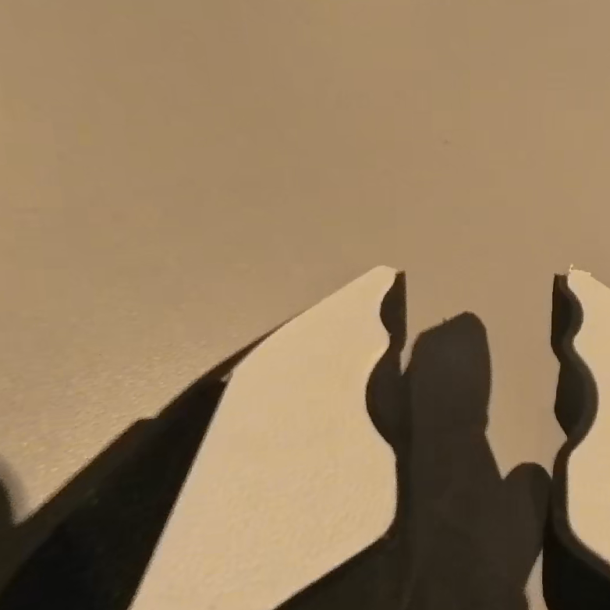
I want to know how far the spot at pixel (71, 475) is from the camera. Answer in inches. 5 inches
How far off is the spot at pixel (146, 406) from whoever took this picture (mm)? 141 millimeters
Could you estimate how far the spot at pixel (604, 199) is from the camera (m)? 0.19 meters
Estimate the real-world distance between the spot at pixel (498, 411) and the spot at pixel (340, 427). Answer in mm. 87 millimeters
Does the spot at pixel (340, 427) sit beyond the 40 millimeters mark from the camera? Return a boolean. true
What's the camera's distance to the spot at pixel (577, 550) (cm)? 6 centimeters
